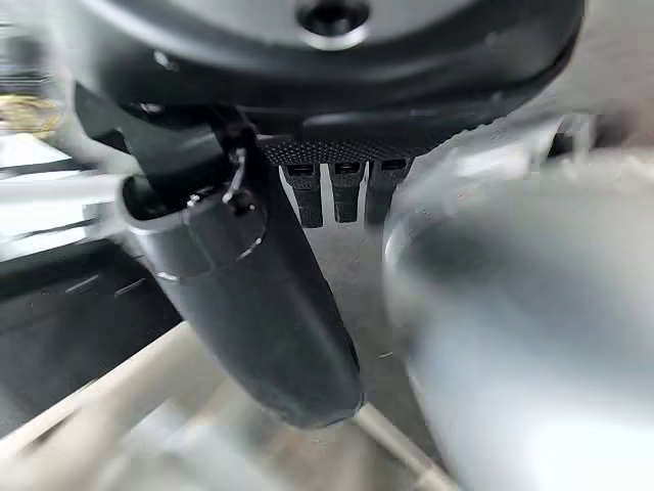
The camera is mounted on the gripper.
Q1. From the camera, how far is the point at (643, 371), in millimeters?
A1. Maybe 86 millimeters.

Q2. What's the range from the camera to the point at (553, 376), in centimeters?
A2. Looks like 9.7 centimeters.

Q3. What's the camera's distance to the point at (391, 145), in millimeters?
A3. 71 millimeters, roughly.

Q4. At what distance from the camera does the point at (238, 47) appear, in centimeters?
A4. 4.6 centimeters from the camera.

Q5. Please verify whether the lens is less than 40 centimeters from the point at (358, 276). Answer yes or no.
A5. no

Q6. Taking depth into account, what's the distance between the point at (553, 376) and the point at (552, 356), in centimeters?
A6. My estimate is 0.7 centimeters.

